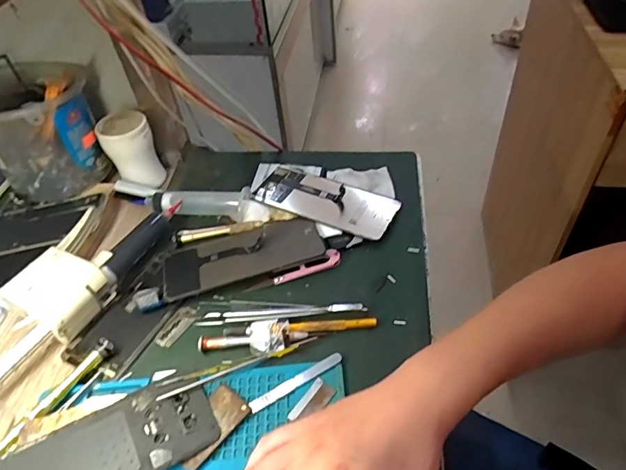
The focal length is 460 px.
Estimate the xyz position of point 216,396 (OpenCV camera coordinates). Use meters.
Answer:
(-0.078, 0.130, 0.376)

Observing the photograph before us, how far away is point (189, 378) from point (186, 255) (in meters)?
0.140

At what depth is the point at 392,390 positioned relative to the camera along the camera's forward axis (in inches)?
11.91

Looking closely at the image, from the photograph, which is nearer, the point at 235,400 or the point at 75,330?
the point at 235,400

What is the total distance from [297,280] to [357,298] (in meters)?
0.063

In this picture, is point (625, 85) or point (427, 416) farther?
point (625, 85)

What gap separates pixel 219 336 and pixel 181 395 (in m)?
0.059

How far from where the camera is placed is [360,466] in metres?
0.264

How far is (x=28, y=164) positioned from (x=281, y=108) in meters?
0.868

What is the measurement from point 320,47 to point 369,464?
2336mm

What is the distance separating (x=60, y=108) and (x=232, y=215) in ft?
0.672

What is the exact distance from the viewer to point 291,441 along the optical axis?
0.297m

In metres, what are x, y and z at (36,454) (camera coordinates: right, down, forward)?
(-0.200, 0.160, 0.350)

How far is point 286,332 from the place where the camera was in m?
0.405

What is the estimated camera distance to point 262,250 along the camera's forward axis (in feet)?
1.556

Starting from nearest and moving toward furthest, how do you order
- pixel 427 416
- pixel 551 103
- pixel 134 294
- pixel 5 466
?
pixel 427 416
pixel 5 466
pixel 134 294
pixel 551 103

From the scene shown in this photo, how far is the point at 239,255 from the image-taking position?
0.473 m

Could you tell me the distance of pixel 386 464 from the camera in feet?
0.875

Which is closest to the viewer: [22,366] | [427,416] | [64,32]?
[427,416]

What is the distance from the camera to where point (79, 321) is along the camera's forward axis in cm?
42.3

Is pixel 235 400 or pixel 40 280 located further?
pixel 40 280

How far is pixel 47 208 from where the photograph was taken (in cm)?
55.7

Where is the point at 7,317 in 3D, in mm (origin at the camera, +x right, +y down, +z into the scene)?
(-288, 78, 456)
